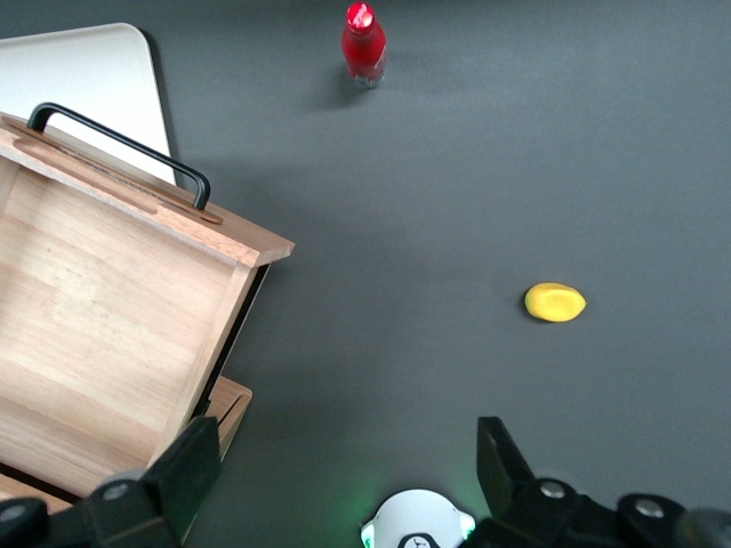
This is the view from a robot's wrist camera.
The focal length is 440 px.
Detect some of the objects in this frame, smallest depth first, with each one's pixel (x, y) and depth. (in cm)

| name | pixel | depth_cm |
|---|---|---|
| red bottle | [363, 39] | 46.2 |
| wooden drawer | [123, 300] | 46.9 |
| yellow lemon | [551, 301] | 61.7 |
| white tray | [104, 73] | 62.8 |

